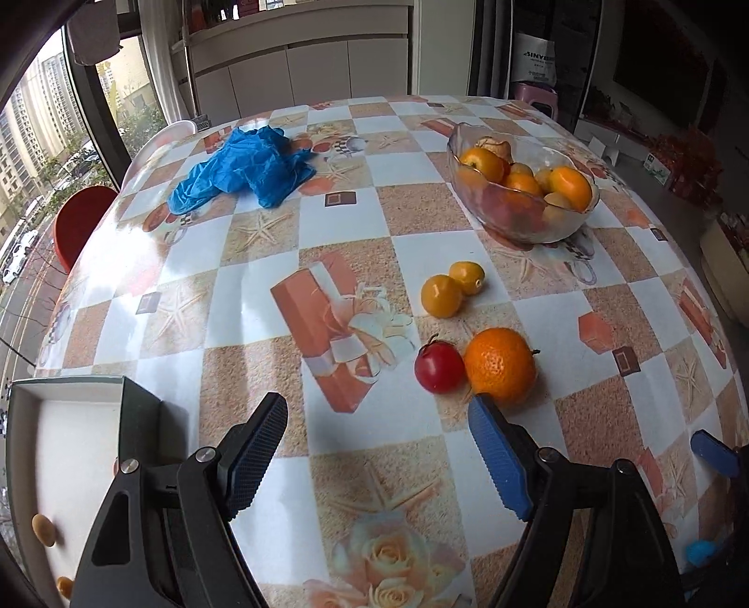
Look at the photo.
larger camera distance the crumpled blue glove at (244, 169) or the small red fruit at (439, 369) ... The crumpled blue glove
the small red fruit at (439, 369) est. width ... 25 mm
